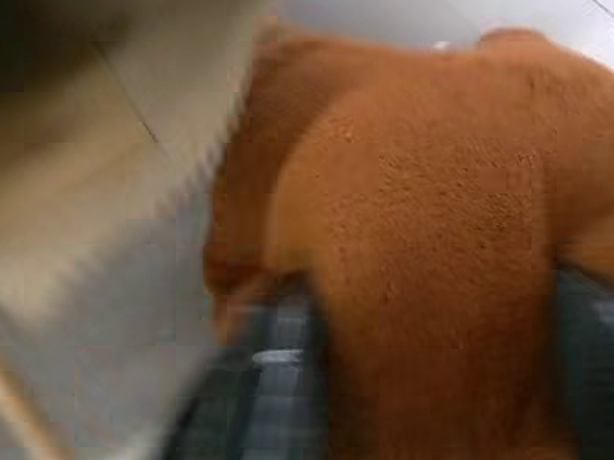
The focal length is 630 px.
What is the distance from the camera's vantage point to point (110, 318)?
0.113 meters

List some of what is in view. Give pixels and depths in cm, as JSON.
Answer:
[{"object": "orange-brown plush toy", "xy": [467, 221], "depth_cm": 8.7}]

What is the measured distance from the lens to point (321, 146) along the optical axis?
0.095 m

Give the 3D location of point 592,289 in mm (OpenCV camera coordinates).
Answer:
(39, 8, 82)

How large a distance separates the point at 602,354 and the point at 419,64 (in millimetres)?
55

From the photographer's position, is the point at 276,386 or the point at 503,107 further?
the point at 503,107

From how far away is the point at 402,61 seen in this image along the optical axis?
0.338 ft

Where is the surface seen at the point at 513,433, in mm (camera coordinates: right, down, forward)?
(30, 29, 87)

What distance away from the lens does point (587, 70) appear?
0.100 meters

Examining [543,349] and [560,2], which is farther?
[560,2]

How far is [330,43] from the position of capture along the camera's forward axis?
108mm

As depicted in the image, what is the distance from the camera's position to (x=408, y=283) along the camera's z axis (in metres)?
0.085

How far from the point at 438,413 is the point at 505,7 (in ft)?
0.385

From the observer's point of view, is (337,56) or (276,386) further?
(337,56)

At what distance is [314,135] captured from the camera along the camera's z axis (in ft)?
0.317

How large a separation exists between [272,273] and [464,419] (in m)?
0.036

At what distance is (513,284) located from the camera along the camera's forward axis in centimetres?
8.7

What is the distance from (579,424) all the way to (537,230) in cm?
2.8
